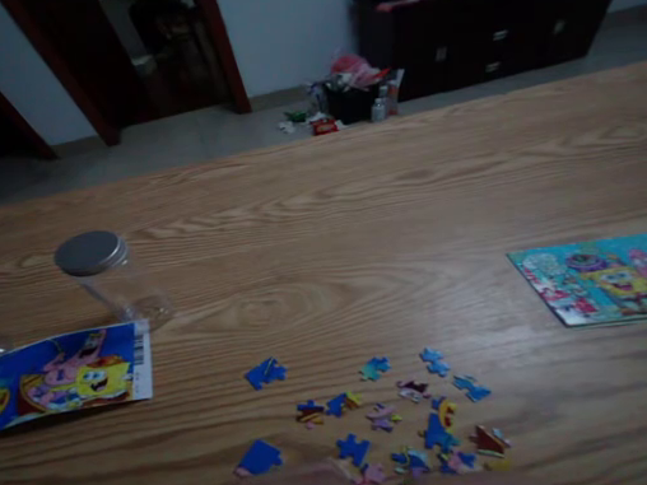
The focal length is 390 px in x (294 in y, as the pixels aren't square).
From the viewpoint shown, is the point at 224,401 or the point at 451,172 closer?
the point at 224,401

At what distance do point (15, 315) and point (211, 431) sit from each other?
284 mm

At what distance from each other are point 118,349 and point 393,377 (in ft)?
0.800

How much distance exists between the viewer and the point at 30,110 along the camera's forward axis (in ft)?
6.568

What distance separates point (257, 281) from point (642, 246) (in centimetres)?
35.0

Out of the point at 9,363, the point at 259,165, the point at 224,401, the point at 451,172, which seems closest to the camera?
the point at 224,401

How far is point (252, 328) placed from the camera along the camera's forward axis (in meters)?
0.350

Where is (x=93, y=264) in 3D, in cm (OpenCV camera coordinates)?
(-17.7, 2.2, 27.9)

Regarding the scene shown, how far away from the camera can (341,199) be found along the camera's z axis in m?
0.495

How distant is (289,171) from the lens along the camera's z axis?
0.561 metres

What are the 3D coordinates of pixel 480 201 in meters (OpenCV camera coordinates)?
(0.167, -0.058, 0.462)

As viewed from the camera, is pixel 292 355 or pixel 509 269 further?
pixel 509 269

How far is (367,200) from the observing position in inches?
19.07

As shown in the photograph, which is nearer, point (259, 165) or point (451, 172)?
point (451, 172)

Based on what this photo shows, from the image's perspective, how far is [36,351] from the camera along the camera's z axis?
0.337m

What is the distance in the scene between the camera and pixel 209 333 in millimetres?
350

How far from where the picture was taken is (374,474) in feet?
0.828

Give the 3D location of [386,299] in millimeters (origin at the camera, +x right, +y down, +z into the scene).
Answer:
(54, 69, 366)

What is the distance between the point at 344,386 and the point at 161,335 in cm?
17.9

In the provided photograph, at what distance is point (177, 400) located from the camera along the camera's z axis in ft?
0.985

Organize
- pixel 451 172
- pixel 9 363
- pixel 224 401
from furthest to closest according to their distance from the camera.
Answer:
pixel 451 172 → pixel 9 363 → pixel 224 401

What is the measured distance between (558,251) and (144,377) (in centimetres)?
40.1

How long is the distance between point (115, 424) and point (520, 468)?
287 millimetres
